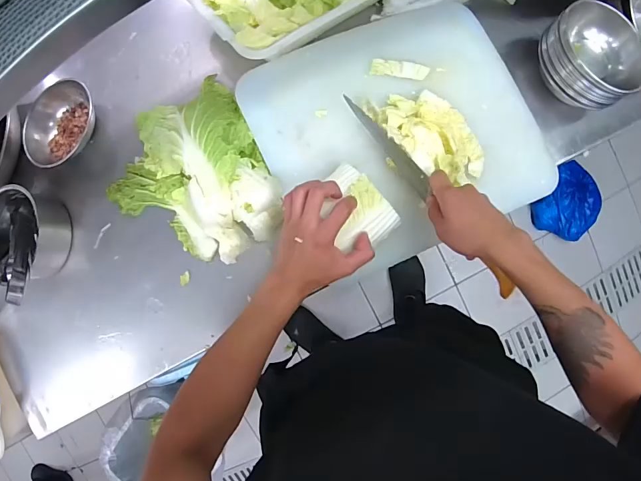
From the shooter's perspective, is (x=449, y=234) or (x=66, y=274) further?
(x=66, y=274)

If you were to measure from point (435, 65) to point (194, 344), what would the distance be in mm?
549

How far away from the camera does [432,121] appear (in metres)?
0.511

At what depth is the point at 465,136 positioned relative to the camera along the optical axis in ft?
1.793

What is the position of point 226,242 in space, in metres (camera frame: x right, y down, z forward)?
(-0.132, 0.002, 0.573)

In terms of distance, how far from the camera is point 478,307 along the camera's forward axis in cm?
139.6

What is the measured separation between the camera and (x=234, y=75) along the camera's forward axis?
580 millimetres

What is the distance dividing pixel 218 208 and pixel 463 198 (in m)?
0.315

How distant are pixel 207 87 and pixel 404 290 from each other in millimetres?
995

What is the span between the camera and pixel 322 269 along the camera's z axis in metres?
0.481

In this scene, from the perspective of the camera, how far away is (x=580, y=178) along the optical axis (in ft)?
4.115

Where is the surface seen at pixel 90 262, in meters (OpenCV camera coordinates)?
(-0.371, 0.025, 0.592)

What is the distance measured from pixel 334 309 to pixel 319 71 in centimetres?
91.0

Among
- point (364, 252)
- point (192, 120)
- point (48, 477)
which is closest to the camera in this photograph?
point (364, 252)

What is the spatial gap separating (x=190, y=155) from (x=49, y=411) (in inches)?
21.10

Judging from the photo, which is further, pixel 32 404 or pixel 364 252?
pixel 32 404

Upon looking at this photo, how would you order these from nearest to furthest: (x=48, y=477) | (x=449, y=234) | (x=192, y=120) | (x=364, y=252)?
(x=449, y=234) < (x=364, y=252) < (x=192, y=120) < (x=48, y=477)

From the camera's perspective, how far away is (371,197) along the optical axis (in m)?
0.504

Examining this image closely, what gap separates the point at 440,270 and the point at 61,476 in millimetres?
1902

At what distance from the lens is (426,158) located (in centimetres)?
51.1

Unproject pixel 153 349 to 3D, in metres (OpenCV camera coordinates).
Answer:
(-0.260, 0.162, 0.585)

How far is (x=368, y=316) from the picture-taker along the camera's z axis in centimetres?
137.8
